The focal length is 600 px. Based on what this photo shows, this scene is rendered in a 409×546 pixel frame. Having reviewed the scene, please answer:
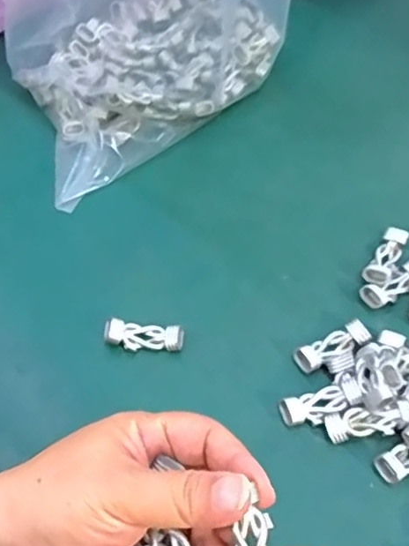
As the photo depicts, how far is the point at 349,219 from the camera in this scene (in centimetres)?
40.8

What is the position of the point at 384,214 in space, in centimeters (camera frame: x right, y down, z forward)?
(11.7, -3.6, 41.3)

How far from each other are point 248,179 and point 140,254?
9.6 cm

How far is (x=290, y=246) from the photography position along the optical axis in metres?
0.393

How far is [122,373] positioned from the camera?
1.101 ft

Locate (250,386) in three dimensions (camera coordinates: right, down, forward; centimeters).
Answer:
(2.6, 6.5, 33.7)

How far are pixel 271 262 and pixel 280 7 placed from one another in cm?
17.5

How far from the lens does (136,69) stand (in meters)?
0.444

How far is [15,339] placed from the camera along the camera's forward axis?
344mm

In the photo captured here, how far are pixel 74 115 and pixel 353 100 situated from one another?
0.212m

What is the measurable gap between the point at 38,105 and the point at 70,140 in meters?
0.052

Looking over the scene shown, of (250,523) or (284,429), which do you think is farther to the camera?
(284,429)

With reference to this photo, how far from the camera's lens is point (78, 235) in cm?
38.8

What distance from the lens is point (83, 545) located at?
21.5cm

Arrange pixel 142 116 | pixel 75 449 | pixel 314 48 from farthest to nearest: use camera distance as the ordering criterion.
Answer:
pixel 314 48, pixel 142 116, pixel 75 449

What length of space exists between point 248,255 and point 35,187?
151mm

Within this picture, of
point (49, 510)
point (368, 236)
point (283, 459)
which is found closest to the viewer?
point (49, 510)

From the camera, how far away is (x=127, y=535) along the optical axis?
0.221 m

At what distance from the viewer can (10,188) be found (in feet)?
1.316

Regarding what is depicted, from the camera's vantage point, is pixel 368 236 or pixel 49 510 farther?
pixel 368 236

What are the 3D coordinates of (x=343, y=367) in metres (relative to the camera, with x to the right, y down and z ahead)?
(0.077, 0.054, 0.339)

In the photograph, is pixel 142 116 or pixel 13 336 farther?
pixel 142 116

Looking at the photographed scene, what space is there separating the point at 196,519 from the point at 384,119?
0.358 m
